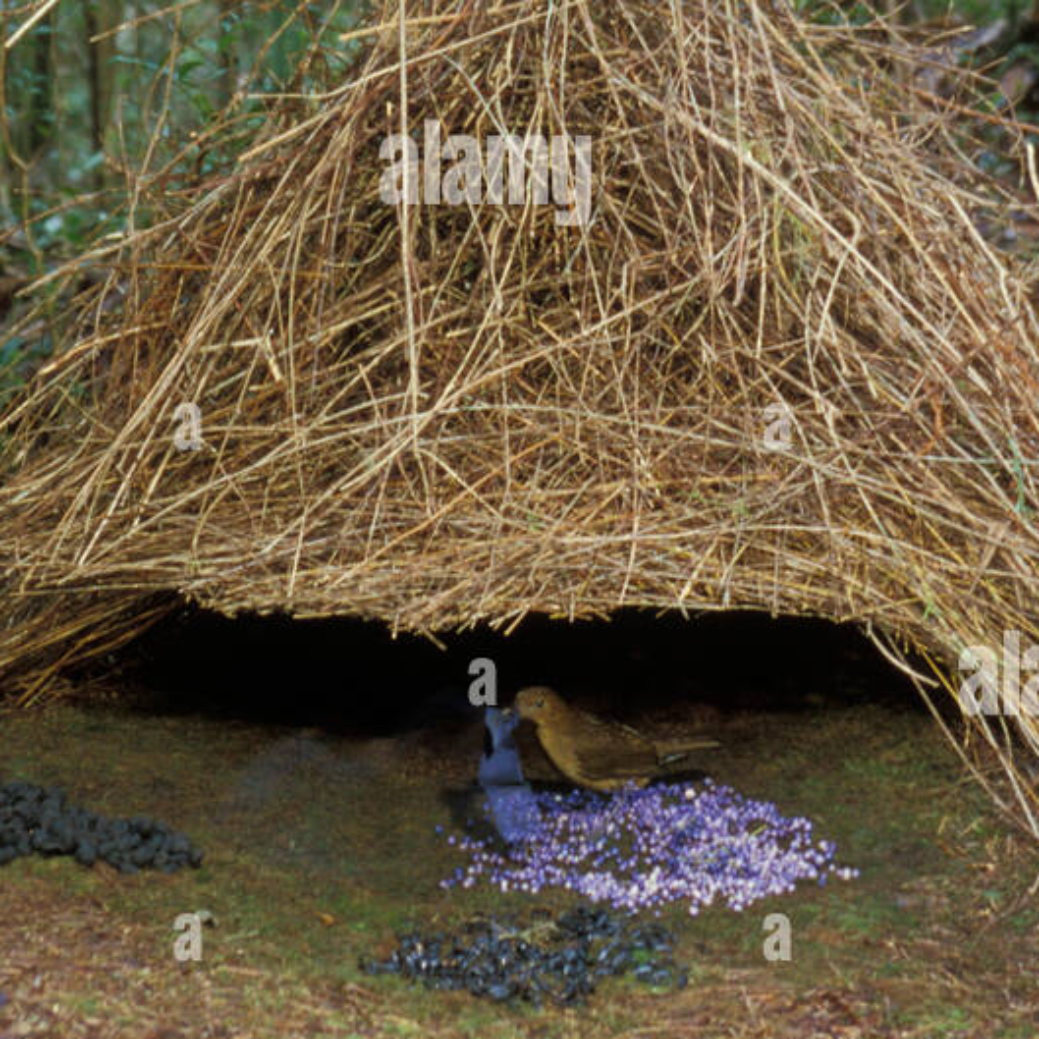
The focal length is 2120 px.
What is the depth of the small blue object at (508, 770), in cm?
244.6
